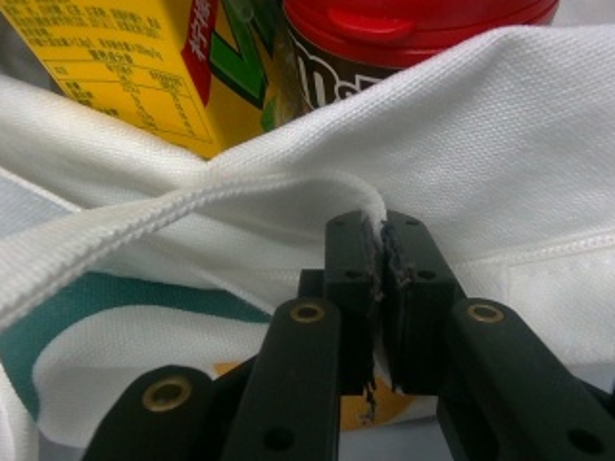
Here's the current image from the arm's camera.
Q1. dist pixel (x=60, y=354) to pixel (x=360, y=296)? In centimetres, please.
A1. 9.1 cm

Q2. Does pixel (x=60, y=354) lie farther from the camera than pixel (x=408, y=181)? Return a boolean.
A2. true

Q3. Depth-wise, pixel (x=389, y=340) or pixel (x=535, y=229): which comes first?
A3. pixel (x=389, y=340)

Q4. How far into the scene is pixel (x=73, y=342), counting from the camera? In centimetres, please.
A4. 11.8 cm

Q5. depth from camera for pixel (x=360, y=296)
In centimetres, please.
A5. 7.2 cm

Q6. Pixel (x=177, y=323) — depth? In centimetres, please.
A6. 11.5 cm

Q7. Judging from the image, how far is pixel (x=389, y=340) from pixel (x=408, y=181)? In centimetres, please.
A7. 3.8 cm

Q8. how far is pixel (x=73, y=342) from pixel (x=535, y=229) in real life
In centimetres, please.
A8. 12.9 cm

